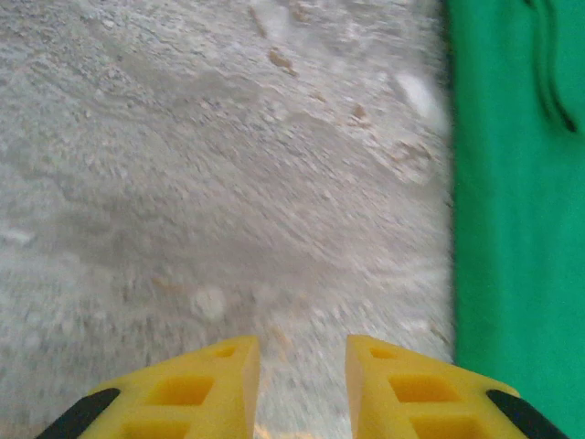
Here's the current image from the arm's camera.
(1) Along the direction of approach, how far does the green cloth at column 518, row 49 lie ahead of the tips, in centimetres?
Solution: Approximately 10.2 cm.
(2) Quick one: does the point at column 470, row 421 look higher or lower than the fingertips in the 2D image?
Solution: Lower.
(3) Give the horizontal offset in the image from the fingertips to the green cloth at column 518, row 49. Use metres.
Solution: 0.093 m to the right.
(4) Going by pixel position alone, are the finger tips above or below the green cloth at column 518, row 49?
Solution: Below.
